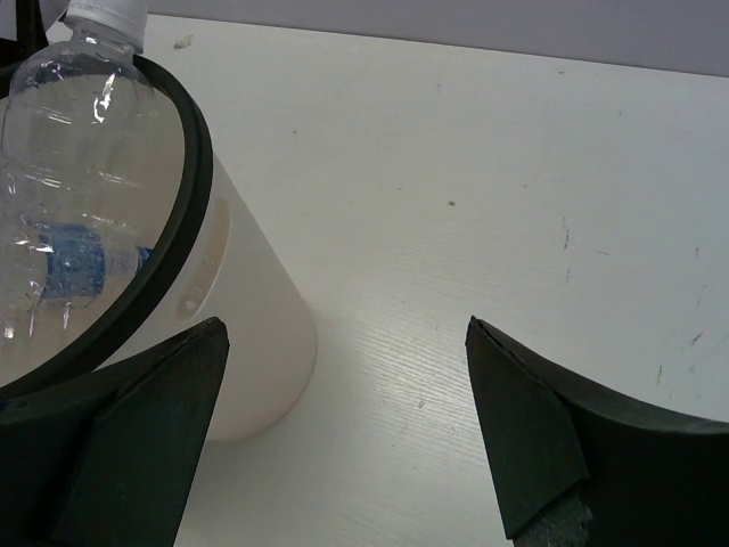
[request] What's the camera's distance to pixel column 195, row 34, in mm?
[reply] 631 mm
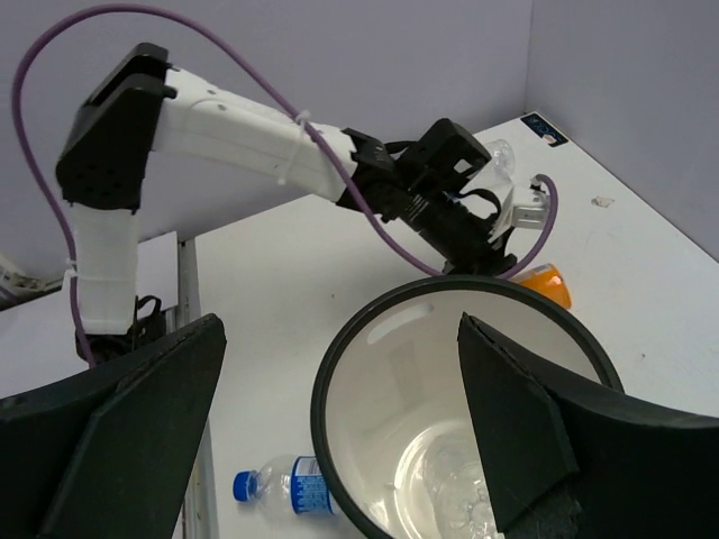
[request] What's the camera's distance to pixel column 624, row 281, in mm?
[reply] 581 mm
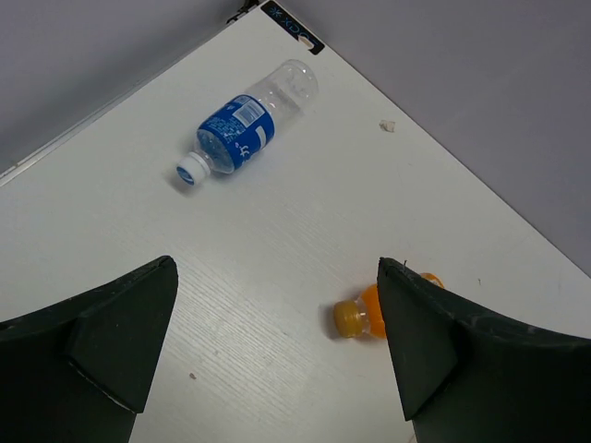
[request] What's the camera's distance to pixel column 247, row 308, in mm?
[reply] 378 mm
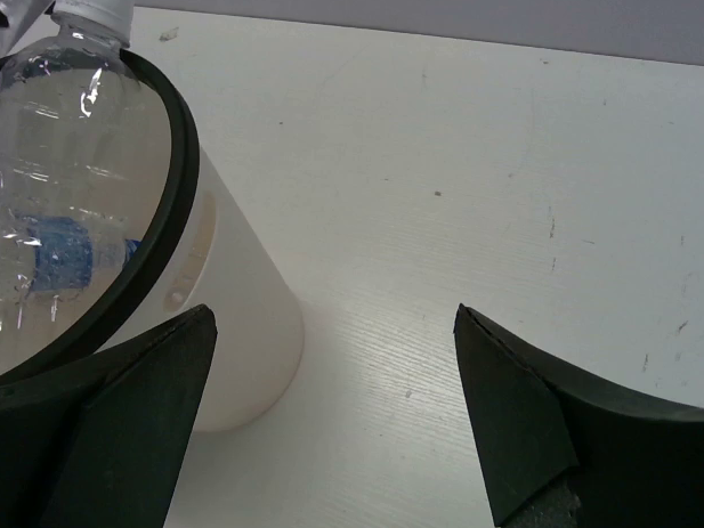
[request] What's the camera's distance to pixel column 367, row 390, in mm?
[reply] 375 mm
